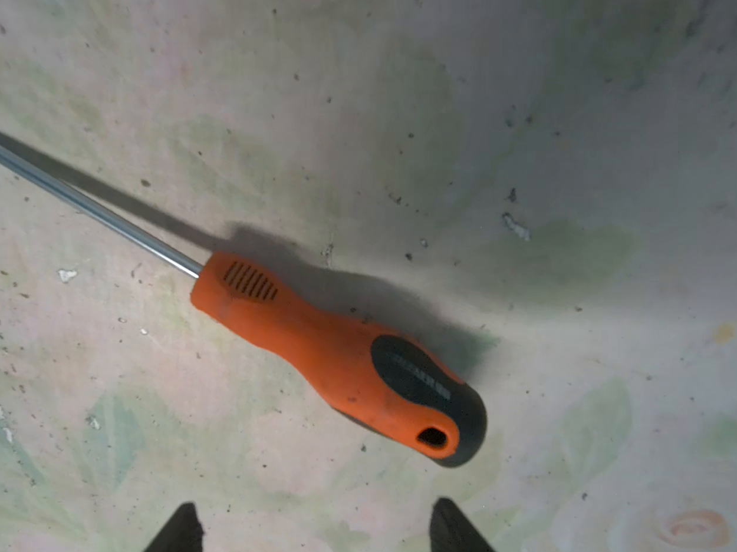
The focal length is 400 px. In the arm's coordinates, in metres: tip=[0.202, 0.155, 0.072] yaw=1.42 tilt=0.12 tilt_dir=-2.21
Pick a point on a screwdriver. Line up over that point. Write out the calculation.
Screwdriver: at (323, 346)
Going straight down, the gripper lands at: (323, 370)
Gap right in the picture: about 0.001 m
Gap up in the picture: about 0.023 m
Picture right, in the arm's axes = (cos(yaw), sin(yaw)) = (cos(1.42), sin(1.42)) = (0.150, 0.989)
Picture up, in the arm's axes = (-sin(yaw), cos(yaw)) = (-0.989, 0.150)
Move = gap right * picture right + gap up * picture up = 0.001 * (0.150, 0.989) + 0.023 * (-0.989, 0.150) = (-0.023, 0.004) m
Target = tip + move = (0.202, 0.155) + (-0.023, 0.004) = (0.179, 0.159) m
Distance to move = sqrt((-0.023)^2 + 0.004^2) = 0.023 m
Lined up before moving (within 0.02 m)? 0.023 >= 0.02, so no
